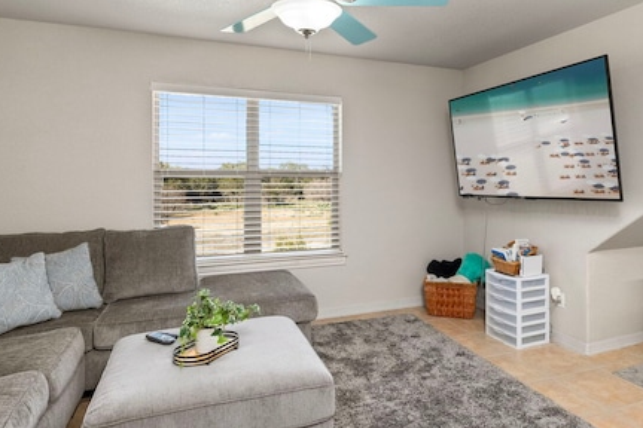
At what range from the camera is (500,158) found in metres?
3.45

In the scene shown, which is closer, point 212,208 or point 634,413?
point 634,413

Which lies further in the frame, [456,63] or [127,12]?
[456,63]

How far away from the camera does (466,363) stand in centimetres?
290

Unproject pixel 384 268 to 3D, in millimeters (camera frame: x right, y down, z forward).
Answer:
(635, 529, 4193)

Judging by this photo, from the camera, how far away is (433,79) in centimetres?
424

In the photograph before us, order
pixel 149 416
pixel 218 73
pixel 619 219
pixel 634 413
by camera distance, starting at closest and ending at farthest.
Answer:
pixel 149 416, pixel 634 413, pixel 619 219, pixel 218 73

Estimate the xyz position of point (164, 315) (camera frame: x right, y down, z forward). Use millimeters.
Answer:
(-939, 614, 2734)

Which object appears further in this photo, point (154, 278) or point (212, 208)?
point (212, 208)

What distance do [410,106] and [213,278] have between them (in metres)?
2.44

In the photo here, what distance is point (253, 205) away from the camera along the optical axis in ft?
12.5

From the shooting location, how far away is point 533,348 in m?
3.16

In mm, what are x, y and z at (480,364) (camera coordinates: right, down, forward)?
(1084, 1023, 2865)

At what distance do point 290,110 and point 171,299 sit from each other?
6.13 feet

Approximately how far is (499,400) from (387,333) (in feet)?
4.03

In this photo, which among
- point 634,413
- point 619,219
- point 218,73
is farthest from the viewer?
point 218,73

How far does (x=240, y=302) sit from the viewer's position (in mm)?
2887

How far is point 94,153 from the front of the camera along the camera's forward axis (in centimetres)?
343

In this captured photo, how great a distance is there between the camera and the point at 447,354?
3.06 m

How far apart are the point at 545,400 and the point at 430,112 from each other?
2825mm

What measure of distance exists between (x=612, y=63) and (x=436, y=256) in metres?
2.32

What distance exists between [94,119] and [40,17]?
2.46ft

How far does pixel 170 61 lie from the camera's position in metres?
3.53
